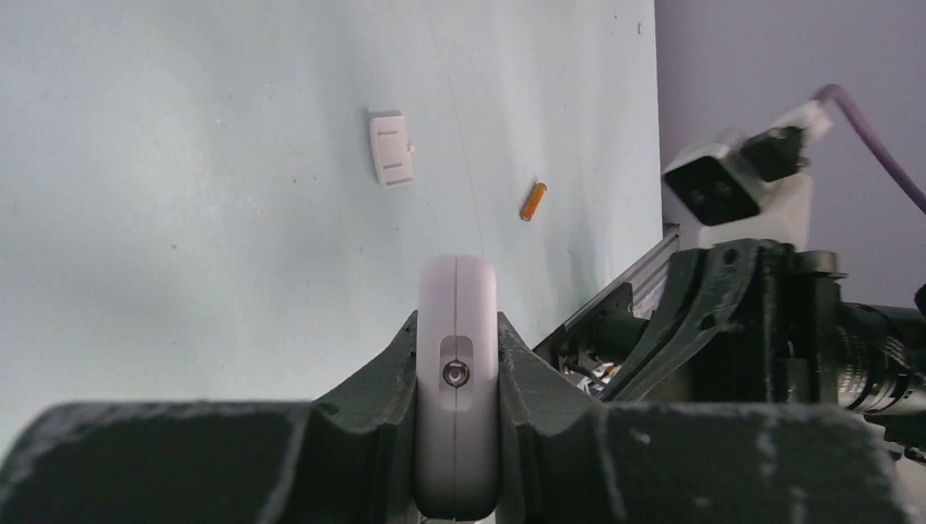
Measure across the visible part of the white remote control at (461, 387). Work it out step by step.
Actual size ≈ 1.6 cm
Edge pixels: (418, 387), (497, 387)
Size in pixels = 497 − 418 = 79 px
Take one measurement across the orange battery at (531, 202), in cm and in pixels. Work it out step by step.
Actual size ≈ 4.5 cm
Edge pixels: (523, 220), (542, 182)
Size in pixels = √((542 − 523)² + (220 − 182)²) = 42 px
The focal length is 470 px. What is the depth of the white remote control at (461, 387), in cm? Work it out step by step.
Depth = focal length × actual size / size in pixels = 470 × 1.6 / 79 = 9.5 cm
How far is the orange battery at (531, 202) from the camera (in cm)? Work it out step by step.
Depth = focal length × actual size / size in pixels = 470 × 4.5 / 42 = 50.4 cm
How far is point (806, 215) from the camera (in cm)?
22.5
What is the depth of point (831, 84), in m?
0.604
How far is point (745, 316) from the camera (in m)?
0.203
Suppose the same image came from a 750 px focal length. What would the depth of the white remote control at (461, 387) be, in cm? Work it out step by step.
Depth = focal length × actual size / size in pixels = 750 × 1.6 / 79 = 15.2 cm
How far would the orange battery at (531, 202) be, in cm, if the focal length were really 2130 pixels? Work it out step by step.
Depth = focal length × actual size / size in pixels = 2130 × 4.5 / 42 = 228.2 cm
